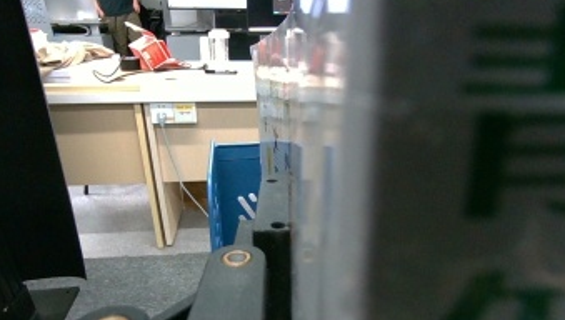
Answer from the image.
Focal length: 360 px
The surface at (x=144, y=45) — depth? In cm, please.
Approximately 158.8 cm.
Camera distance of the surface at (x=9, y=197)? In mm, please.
The surface at (x=9, y=197) sits about 1085 mm away.
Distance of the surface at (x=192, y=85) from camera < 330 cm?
Yes.
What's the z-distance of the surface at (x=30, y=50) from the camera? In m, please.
The surface at (x=30, y=50) sits about 0.931 m away.
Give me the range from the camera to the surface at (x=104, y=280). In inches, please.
About 56.4 in.
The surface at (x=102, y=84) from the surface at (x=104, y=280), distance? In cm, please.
Around 76.8 cm.
